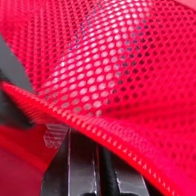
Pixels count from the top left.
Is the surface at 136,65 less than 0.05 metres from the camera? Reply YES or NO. NO
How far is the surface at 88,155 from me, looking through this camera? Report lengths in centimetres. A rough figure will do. 6 centimetres
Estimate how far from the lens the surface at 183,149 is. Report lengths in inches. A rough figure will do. 3 inches
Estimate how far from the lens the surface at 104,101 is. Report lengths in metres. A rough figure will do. 0.09 metres
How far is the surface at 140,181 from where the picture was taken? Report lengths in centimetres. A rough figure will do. 6 centimetres
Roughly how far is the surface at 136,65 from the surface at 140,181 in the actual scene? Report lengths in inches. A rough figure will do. 2 inches
